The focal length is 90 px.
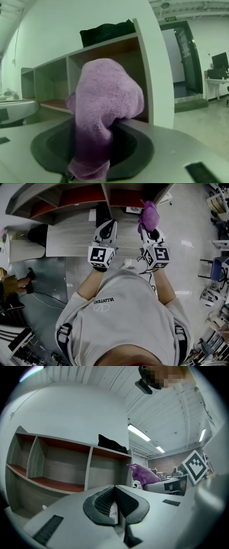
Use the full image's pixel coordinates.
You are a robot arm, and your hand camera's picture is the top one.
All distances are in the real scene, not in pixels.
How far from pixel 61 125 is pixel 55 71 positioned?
465mm

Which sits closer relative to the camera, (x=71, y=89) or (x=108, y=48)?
(x=108, y=48)

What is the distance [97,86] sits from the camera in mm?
96

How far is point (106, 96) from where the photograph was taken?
3.56 inches

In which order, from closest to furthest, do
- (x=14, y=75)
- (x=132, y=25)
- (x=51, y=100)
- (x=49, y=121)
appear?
(x=49, y=121)
(x=132, y=25)
(x=51, y=100)
(x=14, y=75)

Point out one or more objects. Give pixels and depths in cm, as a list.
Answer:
- fluffy purple cloth [100,110]: 8.4 cm

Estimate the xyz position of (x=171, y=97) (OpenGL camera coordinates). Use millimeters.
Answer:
(215, -29, -322)

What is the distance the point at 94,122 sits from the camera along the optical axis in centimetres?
8.3

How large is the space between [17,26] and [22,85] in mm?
1814

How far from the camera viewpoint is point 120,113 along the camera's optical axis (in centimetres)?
9.2

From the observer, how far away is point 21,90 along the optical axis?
475 mm

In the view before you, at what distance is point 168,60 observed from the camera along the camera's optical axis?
30.3 cm

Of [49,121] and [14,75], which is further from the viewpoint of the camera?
[14,75]

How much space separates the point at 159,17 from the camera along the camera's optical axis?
6.286 feet

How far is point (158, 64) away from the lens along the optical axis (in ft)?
1.032

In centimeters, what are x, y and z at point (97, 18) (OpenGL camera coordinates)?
(-7.0, 37.0, -34.1)

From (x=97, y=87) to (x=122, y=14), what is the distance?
1.341 ft

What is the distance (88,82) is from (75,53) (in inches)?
8.86
